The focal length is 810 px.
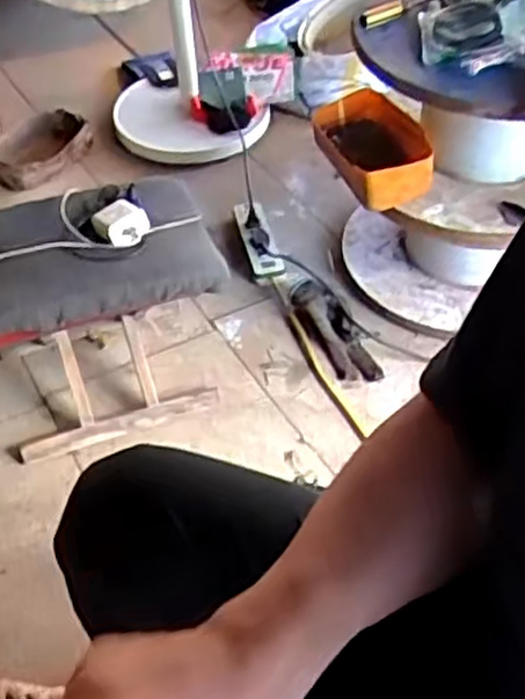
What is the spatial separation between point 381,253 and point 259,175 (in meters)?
0.322

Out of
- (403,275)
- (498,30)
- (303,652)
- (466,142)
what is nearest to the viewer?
(303,652)

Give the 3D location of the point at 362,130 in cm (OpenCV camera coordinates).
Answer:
(15.1, -33.2, 123.4)

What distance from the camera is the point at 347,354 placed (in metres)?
1.270

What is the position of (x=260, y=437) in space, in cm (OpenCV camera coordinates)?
(-0.3, 12.8, 117.4)

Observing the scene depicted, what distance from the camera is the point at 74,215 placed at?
1.070 m

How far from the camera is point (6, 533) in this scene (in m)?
1.115

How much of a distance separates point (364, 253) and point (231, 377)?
0.334m

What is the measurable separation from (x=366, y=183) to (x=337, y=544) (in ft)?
2.562

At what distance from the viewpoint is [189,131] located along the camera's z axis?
160.9 cm

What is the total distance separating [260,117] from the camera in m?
1.640

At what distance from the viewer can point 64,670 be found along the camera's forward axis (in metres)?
0.950

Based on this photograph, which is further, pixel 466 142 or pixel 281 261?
pixel 281 261

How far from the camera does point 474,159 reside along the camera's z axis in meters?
1.173

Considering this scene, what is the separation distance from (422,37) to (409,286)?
1.330 ft

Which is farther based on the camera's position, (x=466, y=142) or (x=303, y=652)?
(x=466, y=142)

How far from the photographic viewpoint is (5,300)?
981mm

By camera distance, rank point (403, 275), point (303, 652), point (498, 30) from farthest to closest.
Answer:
point (403, 275), point (498, 30), point (303, 652)

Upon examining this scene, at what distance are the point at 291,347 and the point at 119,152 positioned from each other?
2.143 feet

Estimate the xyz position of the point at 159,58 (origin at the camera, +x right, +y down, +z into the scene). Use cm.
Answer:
(-23.0, -64.8, 181.0)

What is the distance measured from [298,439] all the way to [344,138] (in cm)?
46.5

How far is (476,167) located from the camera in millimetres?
1180

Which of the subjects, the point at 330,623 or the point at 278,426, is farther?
the point at 278,426
